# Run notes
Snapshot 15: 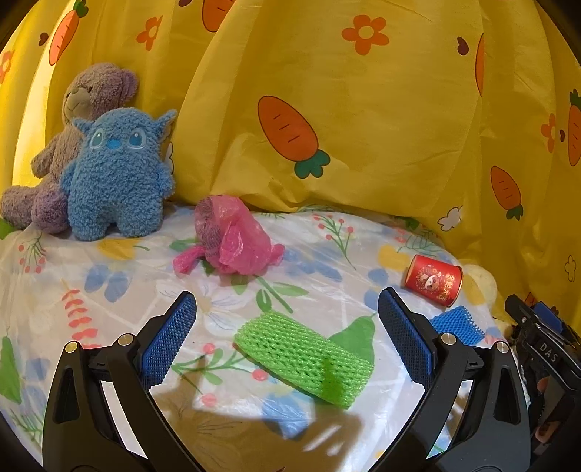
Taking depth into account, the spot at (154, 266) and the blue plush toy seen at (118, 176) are 13.4 cm apart.
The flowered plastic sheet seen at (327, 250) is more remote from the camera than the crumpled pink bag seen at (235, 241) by 11.4 cm.
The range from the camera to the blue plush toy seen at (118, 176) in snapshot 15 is 23.2 cm.
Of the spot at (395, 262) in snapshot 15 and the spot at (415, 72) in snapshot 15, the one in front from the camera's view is the spot at (415, 72) in snapshot 15.
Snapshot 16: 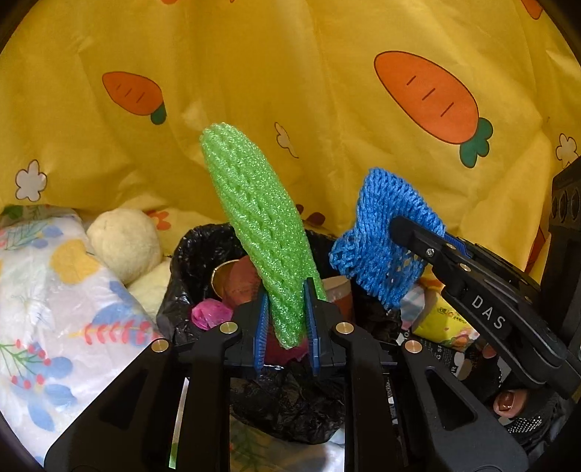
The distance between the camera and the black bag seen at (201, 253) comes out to 24.7 cm.
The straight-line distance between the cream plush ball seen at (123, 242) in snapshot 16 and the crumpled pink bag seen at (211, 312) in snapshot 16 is 22.4 cm.
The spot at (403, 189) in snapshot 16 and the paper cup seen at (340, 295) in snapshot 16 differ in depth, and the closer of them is the spot at (403, 189) in snapshot 16.
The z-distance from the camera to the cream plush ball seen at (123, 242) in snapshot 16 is 26.0 cm.
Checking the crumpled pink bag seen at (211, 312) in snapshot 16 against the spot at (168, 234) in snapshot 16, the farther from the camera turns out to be the spot at (168, 234) in snapshot 16.
